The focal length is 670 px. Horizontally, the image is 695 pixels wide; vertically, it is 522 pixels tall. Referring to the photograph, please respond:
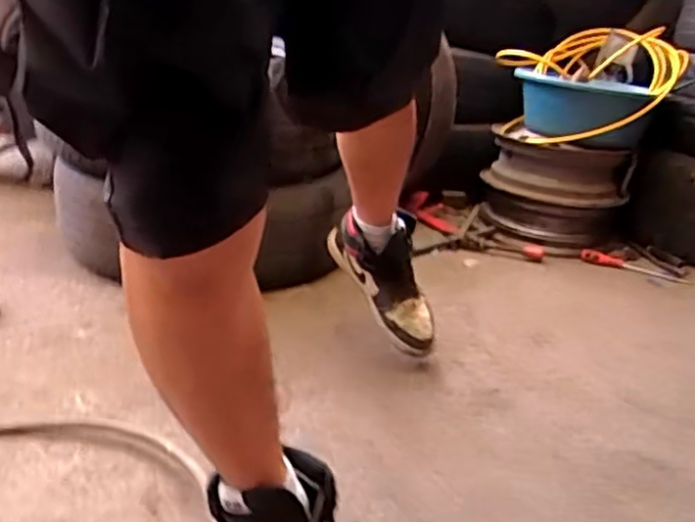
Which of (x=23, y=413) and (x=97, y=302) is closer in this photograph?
(x=23, y=413)

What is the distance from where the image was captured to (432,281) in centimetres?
149.5

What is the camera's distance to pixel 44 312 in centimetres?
115.8

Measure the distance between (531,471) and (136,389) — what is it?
57.8 cm

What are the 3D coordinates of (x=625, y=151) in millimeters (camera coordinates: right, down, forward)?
(702, -277, 1659)

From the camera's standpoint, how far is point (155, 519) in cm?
76.1

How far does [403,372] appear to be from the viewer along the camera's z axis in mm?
1118

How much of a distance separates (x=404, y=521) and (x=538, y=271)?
3.257 feet

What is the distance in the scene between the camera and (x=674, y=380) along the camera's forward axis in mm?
1188

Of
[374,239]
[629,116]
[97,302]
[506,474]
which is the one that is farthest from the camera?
[629,116]

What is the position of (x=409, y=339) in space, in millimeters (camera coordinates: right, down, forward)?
(104, 129, 1097)

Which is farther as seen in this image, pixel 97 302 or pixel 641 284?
pixel 641 284

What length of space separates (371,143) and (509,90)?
1.109m

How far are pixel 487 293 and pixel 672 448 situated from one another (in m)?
0.569

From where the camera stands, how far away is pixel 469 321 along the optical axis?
1.328 metres

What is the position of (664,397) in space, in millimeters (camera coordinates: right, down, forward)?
(548, 235, 1127)

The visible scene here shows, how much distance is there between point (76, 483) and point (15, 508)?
0.068 meters

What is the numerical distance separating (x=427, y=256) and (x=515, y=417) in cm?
66.3

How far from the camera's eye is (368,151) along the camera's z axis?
928mm

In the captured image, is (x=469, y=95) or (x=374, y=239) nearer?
(x=374, y=239)

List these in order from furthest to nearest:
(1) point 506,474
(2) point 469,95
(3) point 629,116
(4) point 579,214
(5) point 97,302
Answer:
(2) point 469,95 > (4) point 579,214 > (3) point 629,116 > (5) point 97,302 > (1) point 506,474

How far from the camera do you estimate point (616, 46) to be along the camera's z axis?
1.760m

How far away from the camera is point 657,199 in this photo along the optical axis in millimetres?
1692
